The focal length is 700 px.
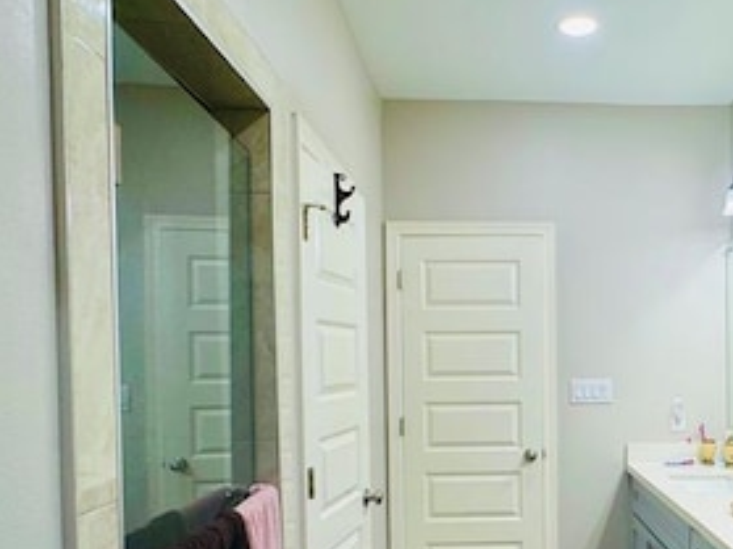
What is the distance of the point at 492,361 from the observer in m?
3.42

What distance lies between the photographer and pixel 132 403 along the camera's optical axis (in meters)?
1.59

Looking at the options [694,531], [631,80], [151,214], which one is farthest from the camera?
[631,80]

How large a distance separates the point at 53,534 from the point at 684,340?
308cm

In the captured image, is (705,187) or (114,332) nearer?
(114,332)

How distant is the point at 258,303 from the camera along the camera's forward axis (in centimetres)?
186

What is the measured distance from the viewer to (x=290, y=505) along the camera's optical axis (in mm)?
1821

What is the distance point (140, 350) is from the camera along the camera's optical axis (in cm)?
167

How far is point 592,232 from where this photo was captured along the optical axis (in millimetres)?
3429

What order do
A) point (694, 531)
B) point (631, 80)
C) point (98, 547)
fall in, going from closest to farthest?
point (98, 547) < point (694, 531) < point (631, 80)

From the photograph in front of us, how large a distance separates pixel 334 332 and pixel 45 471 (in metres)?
1.44

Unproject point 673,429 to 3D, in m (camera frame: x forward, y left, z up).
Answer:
(3.24, -1.54, -0.77)

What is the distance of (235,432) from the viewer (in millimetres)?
1859

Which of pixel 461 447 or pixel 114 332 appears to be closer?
pixel 114 332

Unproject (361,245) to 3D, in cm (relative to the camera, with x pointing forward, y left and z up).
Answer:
(279, -1, 9)

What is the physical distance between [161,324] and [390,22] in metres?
1.61

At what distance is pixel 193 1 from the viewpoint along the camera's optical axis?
1.41 meters

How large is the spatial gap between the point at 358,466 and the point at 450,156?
1715 millimetres

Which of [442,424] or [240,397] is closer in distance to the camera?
[240,397]

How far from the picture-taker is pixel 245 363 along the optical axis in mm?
1863

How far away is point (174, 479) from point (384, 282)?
6.47 ft

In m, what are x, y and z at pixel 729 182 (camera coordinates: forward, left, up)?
(3.36, -1.84, 0.48)

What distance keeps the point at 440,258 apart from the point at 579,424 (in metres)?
1.08
